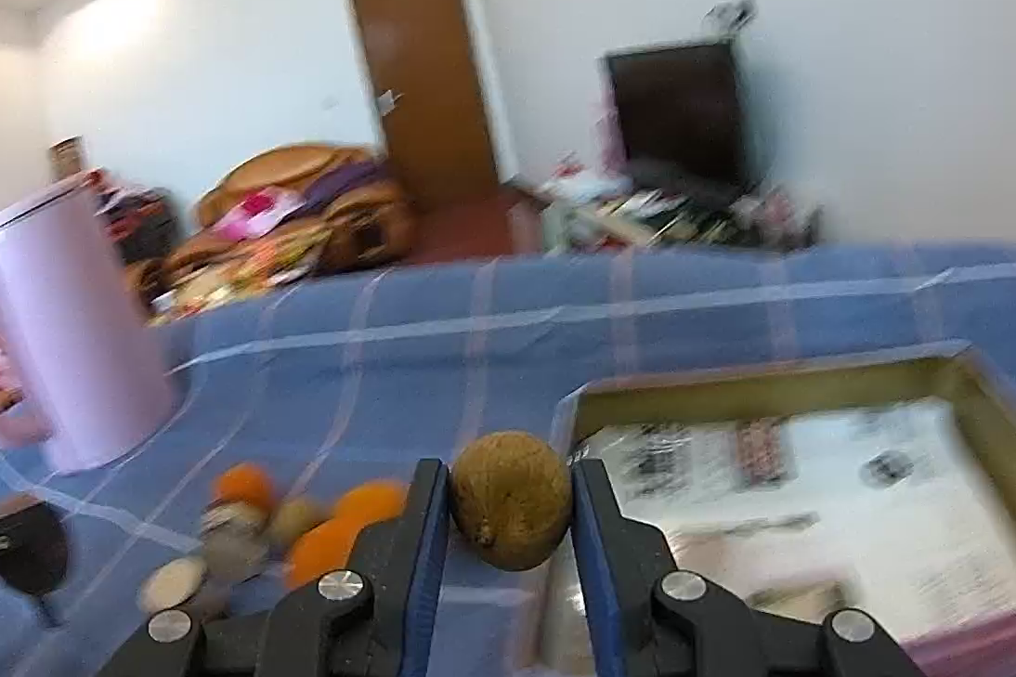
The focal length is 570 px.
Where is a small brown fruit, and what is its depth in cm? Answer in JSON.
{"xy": [513, 512], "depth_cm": 10.6}
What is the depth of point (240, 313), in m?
0.446
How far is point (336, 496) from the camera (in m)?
0.293
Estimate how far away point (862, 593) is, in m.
0.167
